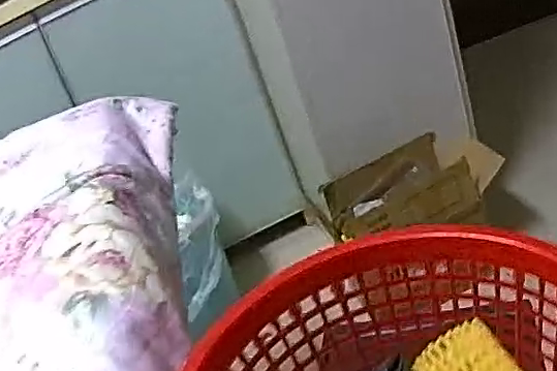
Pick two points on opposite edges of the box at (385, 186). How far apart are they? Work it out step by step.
Physical size ≈ 32.6 cm
Edges: (322, 194), (498, 173)
Size in pixels = √((498 - 322)² + (194 - 173)²) = 177 px
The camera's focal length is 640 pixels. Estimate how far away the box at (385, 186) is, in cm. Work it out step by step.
Depth = focal length · physical size / size in pixels = 640 · 32.6 / 177 = 117.9 cm
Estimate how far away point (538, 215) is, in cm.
135.0
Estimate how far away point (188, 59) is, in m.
1.236
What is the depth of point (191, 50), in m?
1.229
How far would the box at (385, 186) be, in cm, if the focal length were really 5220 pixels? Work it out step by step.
Depth = focal length · physical size / size in pixels = 5220 · 32.6 / 177 = 961.4 cm
